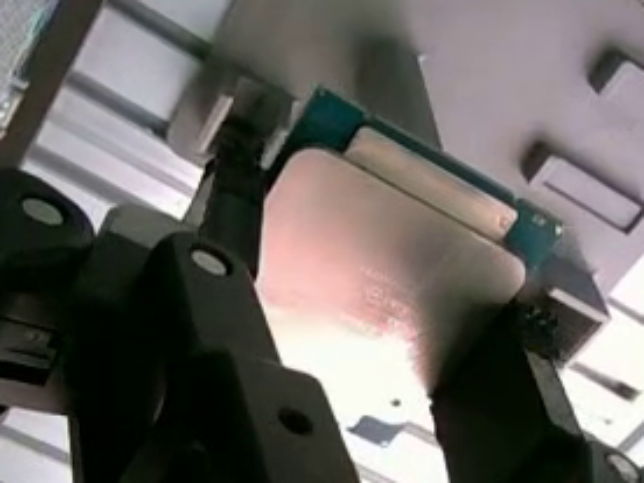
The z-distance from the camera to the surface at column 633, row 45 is 392 mm.
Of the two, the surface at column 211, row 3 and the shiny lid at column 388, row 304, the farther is the surface at column 211, row 3.
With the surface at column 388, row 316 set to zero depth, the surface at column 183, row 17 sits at 245 mm.
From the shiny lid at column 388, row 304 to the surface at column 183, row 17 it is 274 mm.
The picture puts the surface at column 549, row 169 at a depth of 404 mm.
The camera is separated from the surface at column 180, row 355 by 93 mm.
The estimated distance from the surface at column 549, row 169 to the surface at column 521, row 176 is 17 mm.
